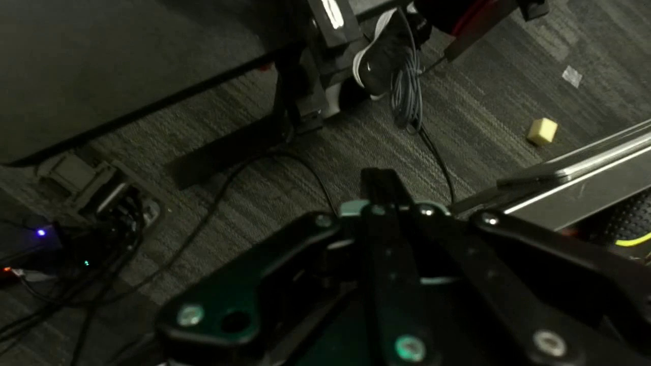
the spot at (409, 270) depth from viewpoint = 8.3 cm
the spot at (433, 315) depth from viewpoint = 6.9 cm
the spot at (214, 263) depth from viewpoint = 89.6 cm
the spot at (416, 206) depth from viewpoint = 13.3 cm
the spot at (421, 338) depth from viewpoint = 6.9 cm
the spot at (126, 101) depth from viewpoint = 16.3 cm
